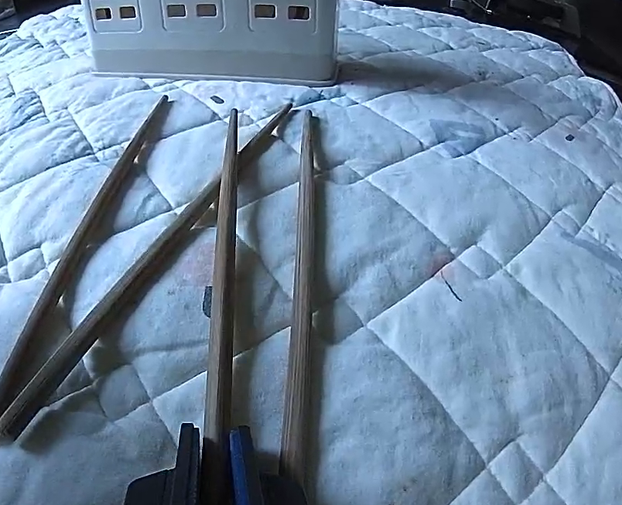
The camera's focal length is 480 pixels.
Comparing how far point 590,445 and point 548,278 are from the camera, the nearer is point 590,445.
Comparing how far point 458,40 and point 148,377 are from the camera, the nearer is point 148,377.
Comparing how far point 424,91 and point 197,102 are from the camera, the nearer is point 197,102.
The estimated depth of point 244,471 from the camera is 9.1 centimetres.
